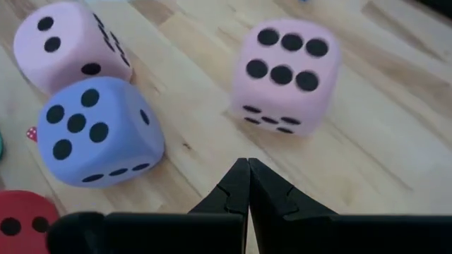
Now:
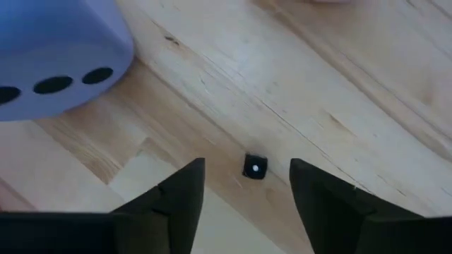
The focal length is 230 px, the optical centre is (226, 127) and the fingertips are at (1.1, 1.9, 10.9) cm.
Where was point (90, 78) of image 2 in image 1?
[136, 168]
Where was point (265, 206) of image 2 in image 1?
out of view
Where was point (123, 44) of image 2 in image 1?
[157, 151]
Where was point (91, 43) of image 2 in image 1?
[141, 154]
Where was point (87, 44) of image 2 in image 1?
[139, 155]
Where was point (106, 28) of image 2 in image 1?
[150, 146]
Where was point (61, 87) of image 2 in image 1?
[121, 172]
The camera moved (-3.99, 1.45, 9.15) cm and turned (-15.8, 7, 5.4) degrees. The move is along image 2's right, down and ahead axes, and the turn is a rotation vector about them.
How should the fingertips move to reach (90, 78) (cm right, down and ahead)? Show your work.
Match in image 1: (136, 168)
Lens distortion: small
Corrected for the turn = (136, 168) rotated by (15.8, -7, -5.4) degrees = (105, 115)
Parallax in y = 115 - 78 = 37 px
Pixels from centre = 115 - 127 = -12 px
Depth = (focal length · move down - pixels from centre · move ahead) / parallax = (230 · 1.45 - (-12) · 9.15) / 37 = (333.5 - (-109.8)) / 37 = 443.3 / 37 = 12.0 cm
Right of the camera = (x - centre x) · depth / focal length = (90 - 226) · 12.0 / 230 = -7.1 cm
Down from the camera = (y - centre y) · depth / focal length = (78 - 127) · 12.0 / 230 = -2.6 cm
From the fingertips = (right, down, depth) - fingertips = (-7.1, -2.6, 12.0) - (1.1, 1.9, 10.9) = (-8.2, -4.5, 1.1) cm
Would closing now pinch that exact spot? no
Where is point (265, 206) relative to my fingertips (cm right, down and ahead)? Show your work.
Match in image 1: out of view, so can't triangulate
Depth ≈ 15.2 cm
Right of the camera = (x - centre x) · depth / focal length = (265 - 226) · 15.2 / 230 = 2.6 cm
Down from the camera = (y - centre y) · depth / focal length = (206 - 127) · 15.2 / 230 = 5.2 cm
From the fingertips = (right, down, depth) - fingertips = (2.6, 5.2, 15.2) - (1.1, 1.9, 10.9) = (1.5, 3.3, 4.3) cm
Would closing now pinch that exact spot? no
